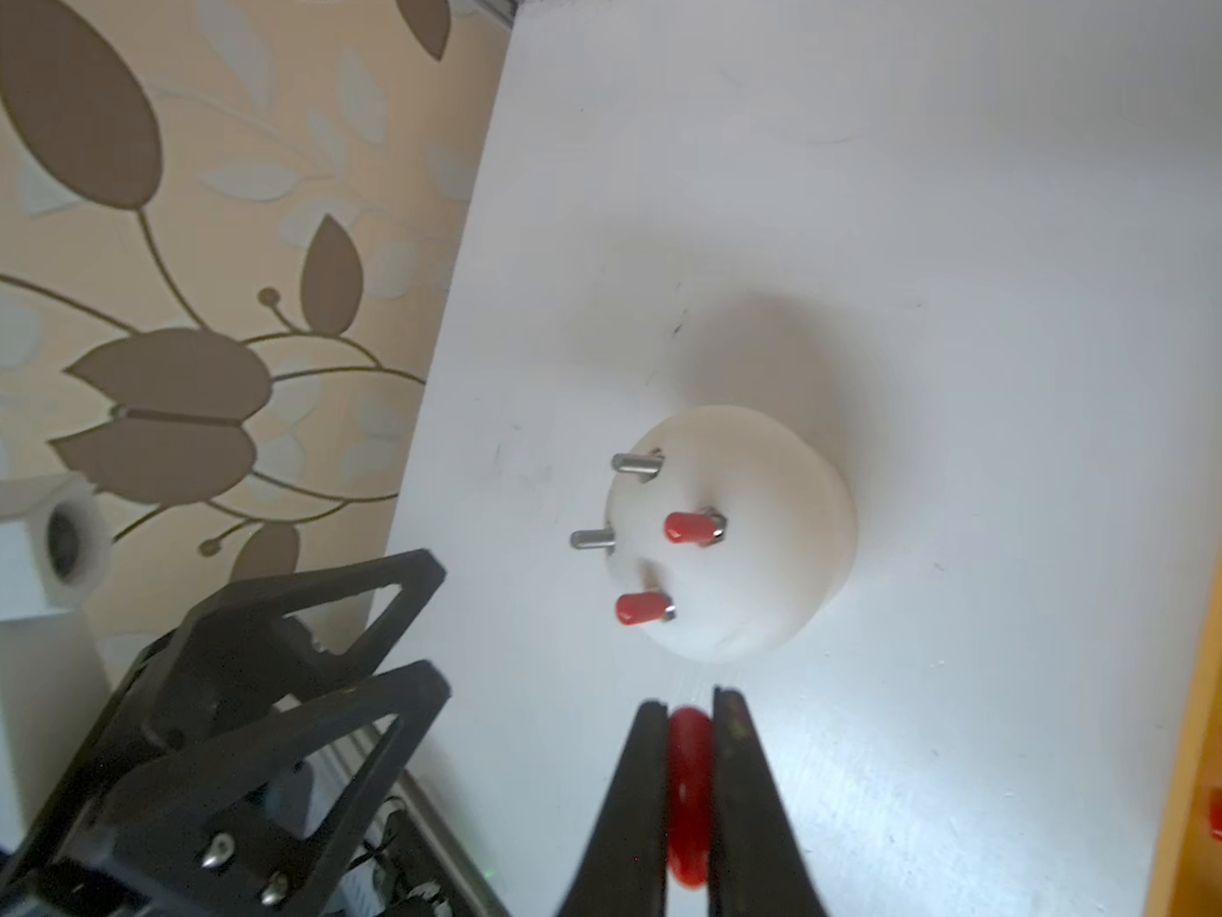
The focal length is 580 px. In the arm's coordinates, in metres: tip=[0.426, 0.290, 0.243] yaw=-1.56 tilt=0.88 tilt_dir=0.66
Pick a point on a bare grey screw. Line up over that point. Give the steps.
Bare grey screw: at (220, 851)
Going straight down, the gripper lands at: (972, 602)
Error right in the image ~ -0.148 m
Error up in the image ~ -0.051 m
Image right, in the arm's axes = (cos(yaw), sin(yaw)) = (cos(-1.56), sin(-1.56)) = (0.011, -1.000)
Image up, in the arm's axes = (-sin(yaw), cos(yaw)) = (1.000, 0.011)
Move = error right * image right + error up * image up = -0.148 * (0.011, -1.000) + (-0.051) * (1.000, 0.011) = (-0.053, 0.147) m
New position = tip + move = (0.426, 0.290) + (-0.053, 0.147) = (0.373, 0.437) m
Length of the move = sqrt((-0.053)**2 + 0.147**2) = 0.156 m
Lined up before the move (within 0.02 m)? 0.156 >= 0.02, so no
